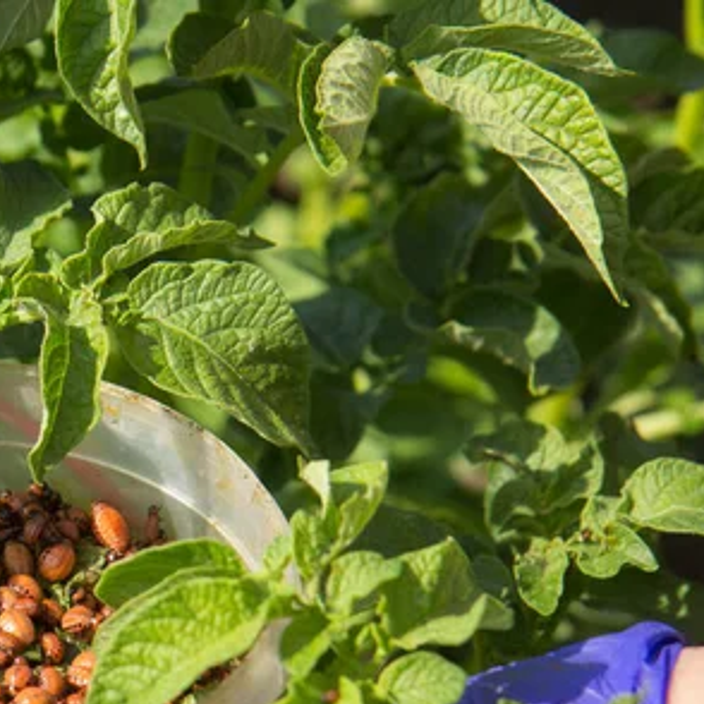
- What depth does the camera see the serrated green leaf at (542, 142) at?
A. 26.7 in
B. 55.3 in
- A
